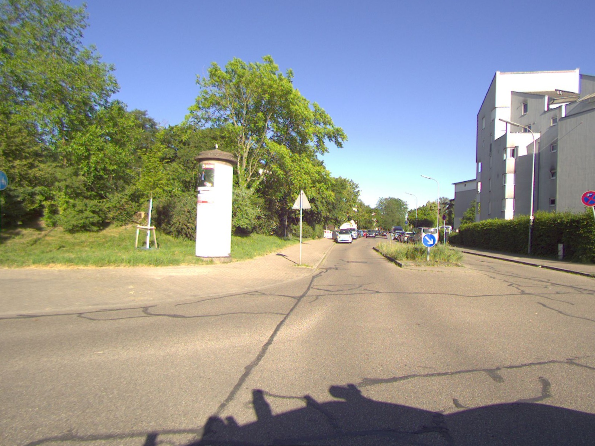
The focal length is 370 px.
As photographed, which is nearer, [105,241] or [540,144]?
[105,241]

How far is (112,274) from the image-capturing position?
32.3 ft

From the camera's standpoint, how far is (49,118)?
19.5m

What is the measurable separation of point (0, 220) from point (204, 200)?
10.9 m

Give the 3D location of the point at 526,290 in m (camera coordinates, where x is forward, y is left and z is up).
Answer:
(9.06, -5.71, -1.61)

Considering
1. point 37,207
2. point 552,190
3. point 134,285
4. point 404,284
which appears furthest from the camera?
point 552,190

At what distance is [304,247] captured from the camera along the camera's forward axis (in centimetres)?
2239

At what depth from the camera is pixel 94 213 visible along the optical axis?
18.4 metres

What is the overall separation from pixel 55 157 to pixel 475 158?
4814 centimetres

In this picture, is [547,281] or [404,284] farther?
[547,281]

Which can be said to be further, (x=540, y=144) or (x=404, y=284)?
(x=540, y=144)

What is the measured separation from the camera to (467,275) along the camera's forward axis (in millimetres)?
11521

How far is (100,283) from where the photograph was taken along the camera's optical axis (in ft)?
28.9

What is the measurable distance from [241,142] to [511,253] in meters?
19.8

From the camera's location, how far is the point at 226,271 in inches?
444

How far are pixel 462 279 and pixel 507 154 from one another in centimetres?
3610

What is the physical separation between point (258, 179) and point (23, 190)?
53.7ft

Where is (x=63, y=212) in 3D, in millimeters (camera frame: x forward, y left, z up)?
(17960, 11399, 506)

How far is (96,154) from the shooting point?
17835 millimetres

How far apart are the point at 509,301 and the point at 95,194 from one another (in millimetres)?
19379

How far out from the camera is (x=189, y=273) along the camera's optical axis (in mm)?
10583

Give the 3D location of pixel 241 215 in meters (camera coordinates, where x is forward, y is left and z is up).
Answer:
(24.13, 3.67, 0.48)

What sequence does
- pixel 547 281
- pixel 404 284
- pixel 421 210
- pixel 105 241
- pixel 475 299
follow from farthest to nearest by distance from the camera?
pixel 421 210
pixel 105 241
pixel 547 281
pixel 404 284
pixel 475 299
